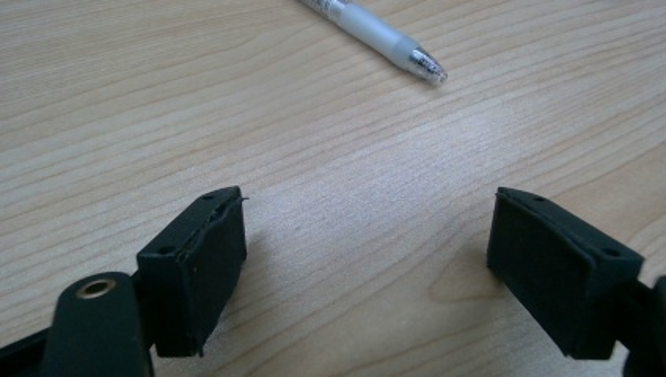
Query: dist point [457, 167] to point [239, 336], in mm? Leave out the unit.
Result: 89
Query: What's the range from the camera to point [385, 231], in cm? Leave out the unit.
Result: 10.9
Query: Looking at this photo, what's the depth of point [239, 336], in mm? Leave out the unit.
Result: 94
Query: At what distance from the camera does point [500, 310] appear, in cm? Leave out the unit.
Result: 9.7
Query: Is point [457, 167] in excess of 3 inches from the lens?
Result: Yes
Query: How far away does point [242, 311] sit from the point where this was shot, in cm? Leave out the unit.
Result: 9.7
